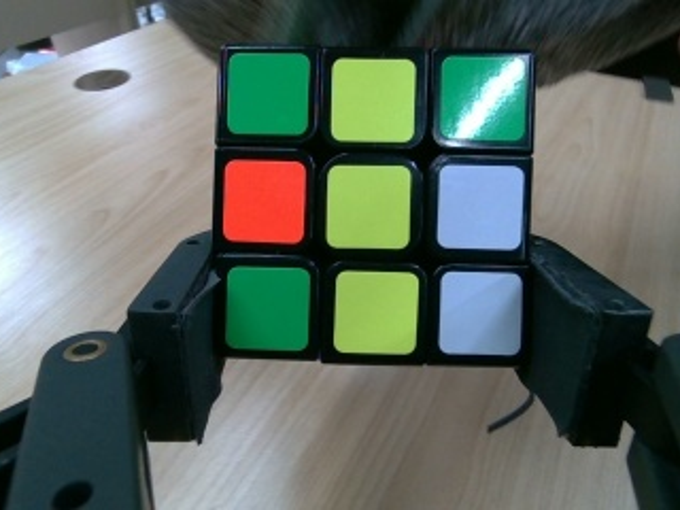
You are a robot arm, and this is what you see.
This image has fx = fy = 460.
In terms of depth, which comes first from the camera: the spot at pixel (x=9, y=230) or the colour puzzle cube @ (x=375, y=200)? colour puzzle cube @ (x=375, y=200)
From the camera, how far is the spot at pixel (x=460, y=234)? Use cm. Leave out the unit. 8.6
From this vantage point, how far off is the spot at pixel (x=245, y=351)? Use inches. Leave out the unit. 3.4
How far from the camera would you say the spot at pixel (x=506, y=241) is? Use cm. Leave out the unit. 8.6
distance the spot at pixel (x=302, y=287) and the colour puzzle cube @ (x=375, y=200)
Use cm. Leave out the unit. 2.1
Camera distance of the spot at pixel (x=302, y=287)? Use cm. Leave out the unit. 8.5
